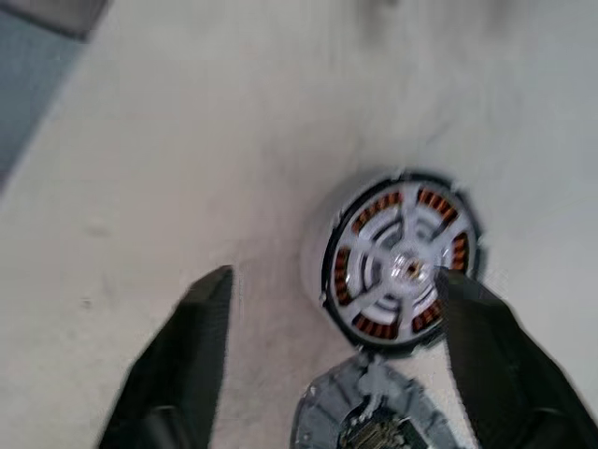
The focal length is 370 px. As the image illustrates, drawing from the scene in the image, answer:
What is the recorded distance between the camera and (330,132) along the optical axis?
0.585ft

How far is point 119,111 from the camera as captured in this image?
0.146 m

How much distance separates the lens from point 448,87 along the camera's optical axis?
0.201 metres

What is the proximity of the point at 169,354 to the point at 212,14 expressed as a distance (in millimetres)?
141

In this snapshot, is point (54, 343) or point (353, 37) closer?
point (54, 343)

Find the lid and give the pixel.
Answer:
(369, 421)

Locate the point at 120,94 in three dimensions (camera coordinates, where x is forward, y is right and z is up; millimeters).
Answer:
(146, -69, 51)

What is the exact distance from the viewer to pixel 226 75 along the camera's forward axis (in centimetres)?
15.8

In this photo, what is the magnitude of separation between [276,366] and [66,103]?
0.146m

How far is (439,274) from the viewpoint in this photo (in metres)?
0.106

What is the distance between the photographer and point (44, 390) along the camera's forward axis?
0.489ft

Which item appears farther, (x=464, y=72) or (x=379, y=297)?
(x=464, y=72)

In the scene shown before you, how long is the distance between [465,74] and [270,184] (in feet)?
0.427

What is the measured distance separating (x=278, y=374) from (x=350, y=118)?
13.1 centimetres

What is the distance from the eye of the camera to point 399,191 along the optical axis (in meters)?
0.162

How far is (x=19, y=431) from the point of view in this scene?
0.484 ft

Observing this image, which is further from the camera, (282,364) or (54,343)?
(282,364)

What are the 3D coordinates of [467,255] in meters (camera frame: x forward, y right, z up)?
(0.168, 0.080, -0.015)
